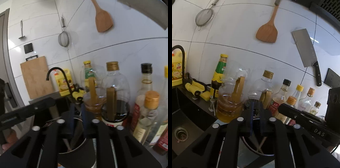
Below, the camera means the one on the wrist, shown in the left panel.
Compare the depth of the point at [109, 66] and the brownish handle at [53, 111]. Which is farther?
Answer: The brownish handle at [53, 111] is farther.
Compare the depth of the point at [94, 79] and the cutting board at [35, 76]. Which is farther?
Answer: The cutting board at [35, 76] is farther.
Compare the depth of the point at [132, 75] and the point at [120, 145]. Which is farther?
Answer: The point at [132, 75] is farther.
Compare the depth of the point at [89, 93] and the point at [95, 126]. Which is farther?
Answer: The point at [89, 93] is farther.
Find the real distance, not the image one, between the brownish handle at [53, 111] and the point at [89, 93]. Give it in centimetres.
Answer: Best guess: 51.5 centimetres.
